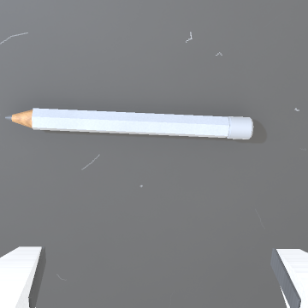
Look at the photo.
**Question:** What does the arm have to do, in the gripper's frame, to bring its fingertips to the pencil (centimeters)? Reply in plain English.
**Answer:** Getting the fingertips onto the pencil requires moving 0.4 centimeters to the left, 0.3 centimeters up and 10.1 centimeters forward.

